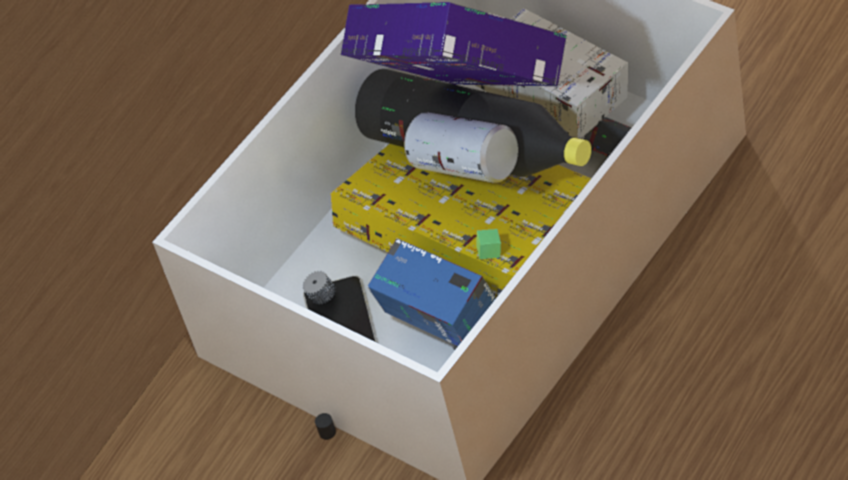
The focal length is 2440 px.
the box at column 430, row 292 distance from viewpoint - 2.78 meters
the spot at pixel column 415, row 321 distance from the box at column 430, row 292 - 0.06 meters
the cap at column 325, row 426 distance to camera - 2.79 meters
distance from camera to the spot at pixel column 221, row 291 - 2.73 meters
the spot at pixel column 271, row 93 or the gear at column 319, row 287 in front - the gear at column 319, row 287
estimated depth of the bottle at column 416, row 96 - 2.90 meters
